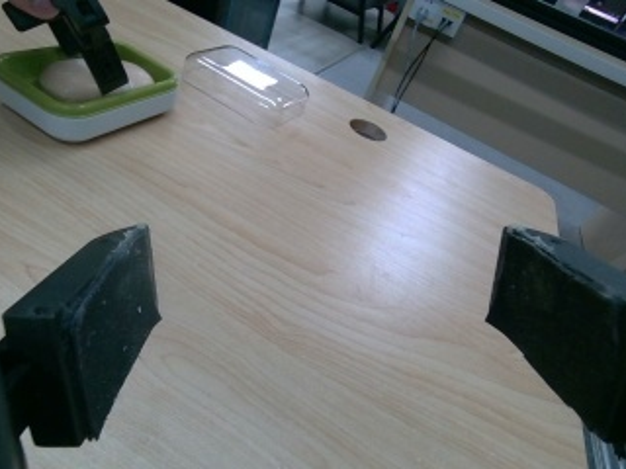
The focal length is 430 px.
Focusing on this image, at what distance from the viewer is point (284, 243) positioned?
32.5 cm

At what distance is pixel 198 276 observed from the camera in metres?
0.275

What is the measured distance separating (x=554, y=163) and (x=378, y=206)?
1.259 meters

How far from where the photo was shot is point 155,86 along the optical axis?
363 millimetres

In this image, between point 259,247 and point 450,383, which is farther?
point 259,247

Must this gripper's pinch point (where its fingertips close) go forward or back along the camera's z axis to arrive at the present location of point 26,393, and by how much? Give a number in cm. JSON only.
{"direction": "back", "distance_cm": 5.1}

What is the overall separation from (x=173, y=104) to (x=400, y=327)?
11.10 inches

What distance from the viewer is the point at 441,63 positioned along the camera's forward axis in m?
1.362

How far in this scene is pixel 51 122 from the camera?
1.017 ft

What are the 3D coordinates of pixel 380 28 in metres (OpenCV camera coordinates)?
(0.437, -1.344, 2.770)

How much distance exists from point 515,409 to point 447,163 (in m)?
0.314

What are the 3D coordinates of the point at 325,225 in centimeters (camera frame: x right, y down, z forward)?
(1.0, -0.7, 35.7)

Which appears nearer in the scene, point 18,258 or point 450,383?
point 18,258

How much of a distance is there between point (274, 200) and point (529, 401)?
0.239 metres

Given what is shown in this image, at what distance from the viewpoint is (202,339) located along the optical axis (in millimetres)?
244

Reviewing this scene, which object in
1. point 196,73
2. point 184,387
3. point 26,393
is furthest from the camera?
point 196,73

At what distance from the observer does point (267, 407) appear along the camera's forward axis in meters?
0.227

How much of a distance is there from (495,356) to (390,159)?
0.815ft

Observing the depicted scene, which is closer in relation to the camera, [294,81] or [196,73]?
[196,73]

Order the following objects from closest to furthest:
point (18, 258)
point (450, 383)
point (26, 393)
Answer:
point (26, 393), point (18, 258), point (450, 383)

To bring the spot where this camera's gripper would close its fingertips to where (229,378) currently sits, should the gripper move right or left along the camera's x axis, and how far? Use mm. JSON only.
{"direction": "left", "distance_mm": 51}

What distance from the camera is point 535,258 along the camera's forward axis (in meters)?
0.087

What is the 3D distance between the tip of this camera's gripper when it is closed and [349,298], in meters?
0.198

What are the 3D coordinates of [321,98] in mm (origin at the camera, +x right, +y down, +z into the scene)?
(11, -175, 547)

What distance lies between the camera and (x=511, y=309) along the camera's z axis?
0.095 meters

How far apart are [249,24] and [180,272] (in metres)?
1.562

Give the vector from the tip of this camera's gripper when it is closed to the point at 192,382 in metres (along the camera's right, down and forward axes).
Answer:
(-0.069, 0.072, 0.111)
